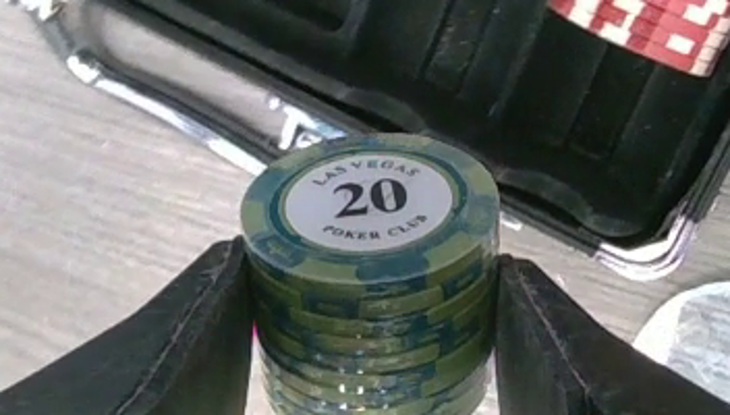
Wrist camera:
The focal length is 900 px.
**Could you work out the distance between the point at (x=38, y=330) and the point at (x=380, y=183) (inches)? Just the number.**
9.6

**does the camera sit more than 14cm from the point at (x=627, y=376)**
no

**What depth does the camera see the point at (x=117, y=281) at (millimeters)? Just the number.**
321

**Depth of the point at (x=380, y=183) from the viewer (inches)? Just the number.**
5.5

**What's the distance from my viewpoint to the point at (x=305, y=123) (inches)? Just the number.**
9.3

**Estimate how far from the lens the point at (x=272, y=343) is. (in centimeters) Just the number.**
13.8

